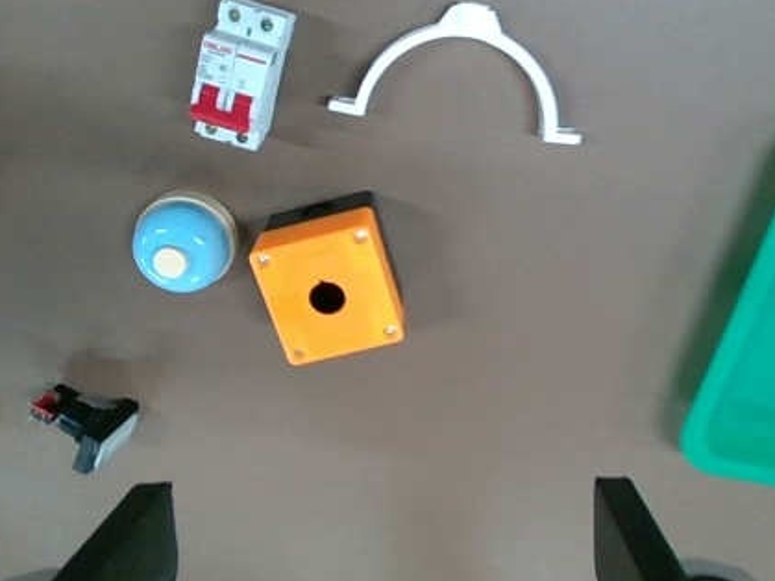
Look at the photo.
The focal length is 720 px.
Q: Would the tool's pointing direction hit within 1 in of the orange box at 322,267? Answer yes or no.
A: no
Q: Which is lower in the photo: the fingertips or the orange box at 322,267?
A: the fingertips
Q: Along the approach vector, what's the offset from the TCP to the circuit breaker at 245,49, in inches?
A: approx. 8.6 in
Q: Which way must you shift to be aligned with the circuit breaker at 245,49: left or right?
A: left
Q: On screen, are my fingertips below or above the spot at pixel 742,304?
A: below
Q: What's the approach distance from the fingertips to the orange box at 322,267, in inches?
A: approx. 9.9 in
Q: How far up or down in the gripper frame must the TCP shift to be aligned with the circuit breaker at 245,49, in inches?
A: up: 5.1 in
